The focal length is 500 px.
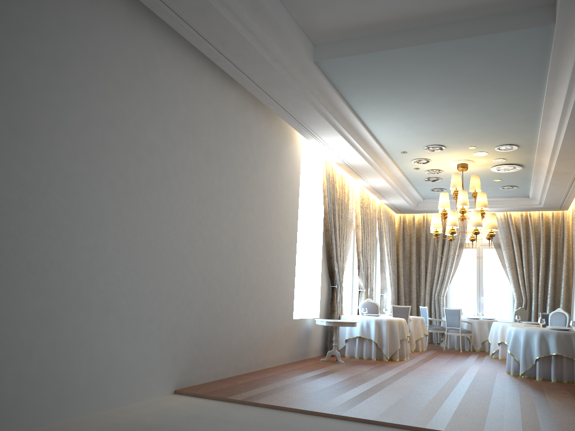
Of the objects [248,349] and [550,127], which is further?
[550,127]

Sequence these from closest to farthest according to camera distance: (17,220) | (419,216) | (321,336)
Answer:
1. (17,220)
2. (321,336)
3. (419,216)

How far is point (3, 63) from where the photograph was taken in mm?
3934

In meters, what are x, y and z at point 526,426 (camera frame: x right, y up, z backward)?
(2.39, -2.11, -4.97)

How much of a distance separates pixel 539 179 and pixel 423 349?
16.6 ft

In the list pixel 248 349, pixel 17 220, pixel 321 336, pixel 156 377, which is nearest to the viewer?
pixel 17 220

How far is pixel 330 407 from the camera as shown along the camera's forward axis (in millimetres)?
5374

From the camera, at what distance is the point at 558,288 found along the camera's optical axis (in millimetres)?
14367

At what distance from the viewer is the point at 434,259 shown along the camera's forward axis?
1584 centimetres

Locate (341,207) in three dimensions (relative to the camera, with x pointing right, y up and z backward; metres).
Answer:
(1.23, 0.17, -11.31)

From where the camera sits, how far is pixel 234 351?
7.12 m

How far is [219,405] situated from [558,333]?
240 inches

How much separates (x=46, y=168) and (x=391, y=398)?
15.0ft

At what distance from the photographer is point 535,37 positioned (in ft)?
19.3

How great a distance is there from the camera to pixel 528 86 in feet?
23.5

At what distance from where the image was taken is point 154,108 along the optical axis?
5604 millimetres

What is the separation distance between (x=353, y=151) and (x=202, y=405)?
6.03 meters

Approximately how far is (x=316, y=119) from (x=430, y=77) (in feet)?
6.42

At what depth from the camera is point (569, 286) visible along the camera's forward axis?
46.8ft

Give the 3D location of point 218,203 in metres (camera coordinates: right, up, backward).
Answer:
(-0.95, 0.16, -6.80)

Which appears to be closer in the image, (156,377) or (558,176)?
(156,377)

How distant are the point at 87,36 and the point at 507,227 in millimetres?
13516

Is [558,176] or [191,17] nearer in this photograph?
[191,17]
